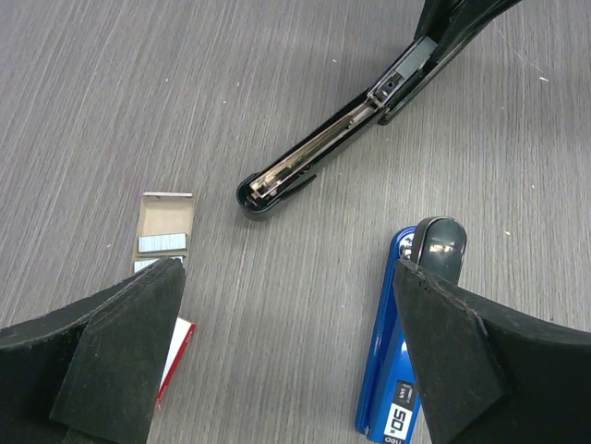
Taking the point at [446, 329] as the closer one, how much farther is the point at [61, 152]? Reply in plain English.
Roughly 19.9 centimetres farther from the camera.

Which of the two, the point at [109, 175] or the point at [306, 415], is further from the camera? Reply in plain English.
Farther: the point at [109, 175]

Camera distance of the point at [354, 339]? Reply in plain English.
Roughly 26.3 centimetres.

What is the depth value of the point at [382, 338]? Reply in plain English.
Close to 25.2 centimetres.

